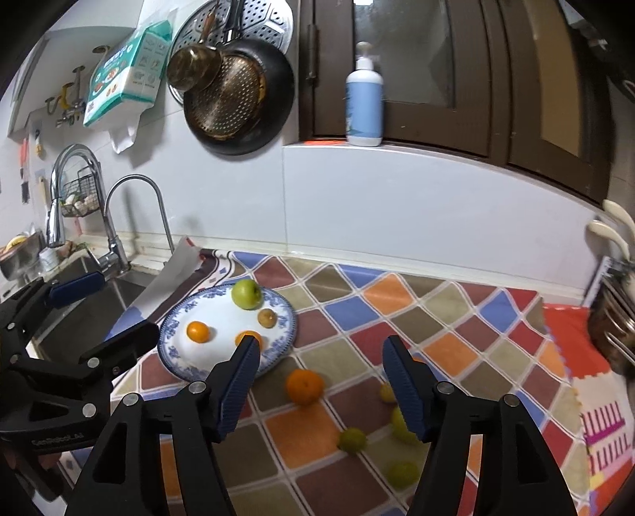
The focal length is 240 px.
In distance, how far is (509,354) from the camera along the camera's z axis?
285 millimetres

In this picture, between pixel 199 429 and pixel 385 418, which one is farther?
pixel 385 418

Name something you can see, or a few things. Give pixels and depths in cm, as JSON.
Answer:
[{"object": "small brown fruit", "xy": [267, 318], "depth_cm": 34.7}, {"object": "green apple", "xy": [246, 294], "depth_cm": 36.9}, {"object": "blue-and-white plate", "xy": [175, 349], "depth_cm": 29.6}, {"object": "soap bottle", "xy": [363, 99], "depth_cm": 30.5}]

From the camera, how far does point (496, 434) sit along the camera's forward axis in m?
0.049

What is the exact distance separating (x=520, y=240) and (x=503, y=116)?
0.782 feet

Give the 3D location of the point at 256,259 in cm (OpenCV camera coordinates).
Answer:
(-12.6, -2.6, 46.4)

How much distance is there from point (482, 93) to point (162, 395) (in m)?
0.695

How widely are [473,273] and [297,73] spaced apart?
0.492 meters

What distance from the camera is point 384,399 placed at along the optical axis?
24.6 centimetres

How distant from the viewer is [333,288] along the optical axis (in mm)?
435

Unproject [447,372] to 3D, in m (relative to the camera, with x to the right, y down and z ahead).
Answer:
(0.170, 0.133, 0.277)

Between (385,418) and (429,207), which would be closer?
(385,418)

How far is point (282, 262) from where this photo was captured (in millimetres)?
455

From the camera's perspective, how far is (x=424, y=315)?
37.9cm

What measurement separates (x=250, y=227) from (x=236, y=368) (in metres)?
0.419

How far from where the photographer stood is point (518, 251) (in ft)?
1.143

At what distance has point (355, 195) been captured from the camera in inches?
15.29

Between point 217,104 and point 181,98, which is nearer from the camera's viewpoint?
point 217,104
